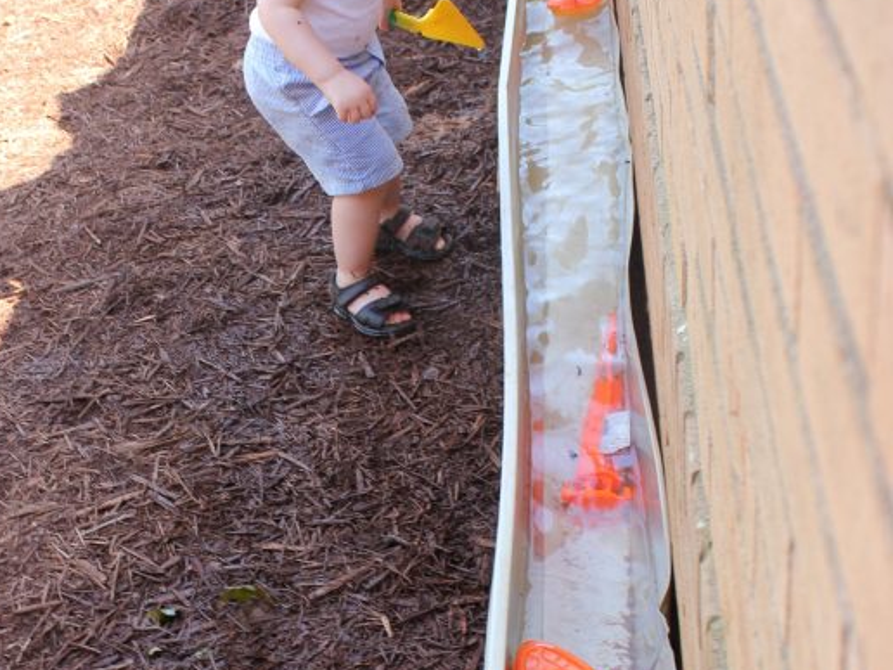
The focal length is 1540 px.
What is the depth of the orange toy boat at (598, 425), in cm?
307.6
